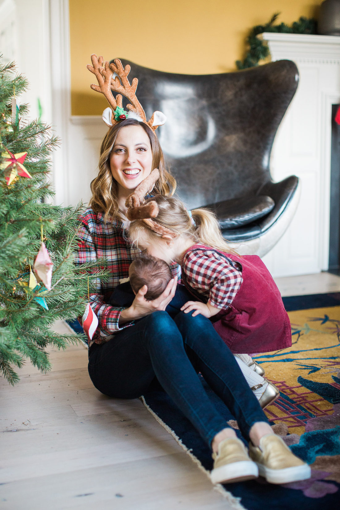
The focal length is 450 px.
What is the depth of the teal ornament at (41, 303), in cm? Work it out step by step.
Opposite edges: (34, 297), (48, 308)
Physical span ≈ 4.6 cm
Apparent span = √((48 − 34)² + (308 − 297)²) = 18 px
Distance = focal length × physical span / apparent span = 450 × 4.6 / 18 = 115.0 cm
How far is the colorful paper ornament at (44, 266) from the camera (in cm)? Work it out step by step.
Opposite edges: (43, 242), (49, 290)
Physical span ≈ 11.8 cm
Apparent span = √((49 − 43)² + (290 − 242)²) = 48 px
Distance = focal length × physical span / apparent span = 450 × 11.8 / 48 = 110.6 cm
